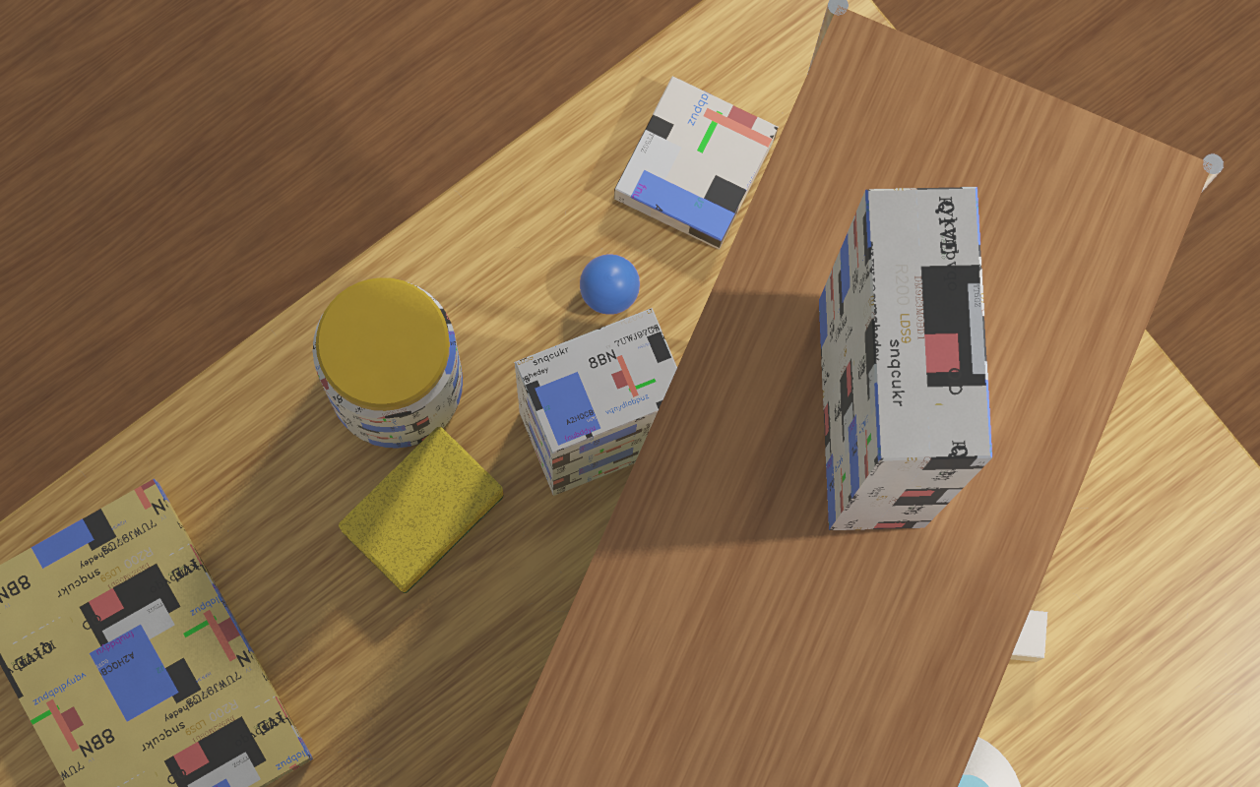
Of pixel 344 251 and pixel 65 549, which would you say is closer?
pixel 65 549

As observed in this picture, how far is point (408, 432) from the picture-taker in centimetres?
168.3

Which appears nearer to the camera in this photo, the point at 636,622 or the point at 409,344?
the point at 636,622

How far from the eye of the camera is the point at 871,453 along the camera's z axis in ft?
2.878

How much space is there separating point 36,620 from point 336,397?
0.253 metres

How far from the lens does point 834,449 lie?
3.264 ft

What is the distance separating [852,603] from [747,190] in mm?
775

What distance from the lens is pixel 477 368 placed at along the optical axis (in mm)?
1749

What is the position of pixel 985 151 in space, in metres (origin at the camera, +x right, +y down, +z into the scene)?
(0.142, -0.096, 1.053)

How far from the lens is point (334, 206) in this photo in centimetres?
274.1

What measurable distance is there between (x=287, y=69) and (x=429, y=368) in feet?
4.013

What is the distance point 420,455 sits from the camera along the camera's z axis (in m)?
1.708

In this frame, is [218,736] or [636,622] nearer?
[636,622]

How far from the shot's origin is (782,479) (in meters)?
1.026

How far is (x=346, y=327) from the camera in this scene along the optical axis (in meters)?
1.615

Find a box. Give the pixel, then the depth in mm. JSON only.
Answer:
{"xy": [595, 398], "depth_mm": 1576}

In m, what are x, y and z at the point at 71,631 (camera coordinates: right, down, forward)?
(-0.357, 0.152, 1.690)

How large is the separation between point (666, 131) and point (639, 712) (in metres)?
0.804
